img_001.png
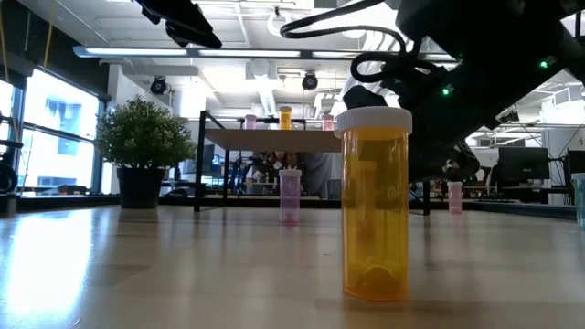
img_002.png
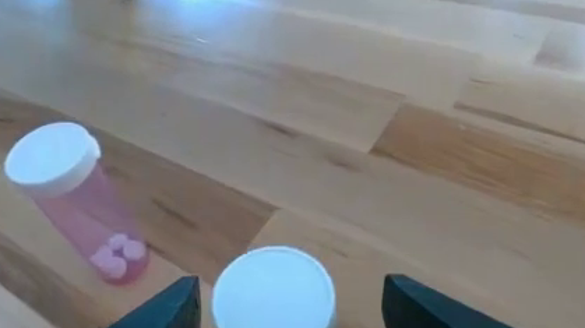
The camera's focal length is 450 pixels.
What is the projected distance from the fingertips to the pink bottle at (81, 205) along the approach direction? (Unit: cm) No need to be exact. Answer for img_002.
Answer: 4 centimeters
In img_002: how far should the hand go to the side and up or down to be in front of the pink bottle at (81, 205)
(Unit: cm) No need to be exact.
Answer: 7 centimeters left, then 1 centimeter up
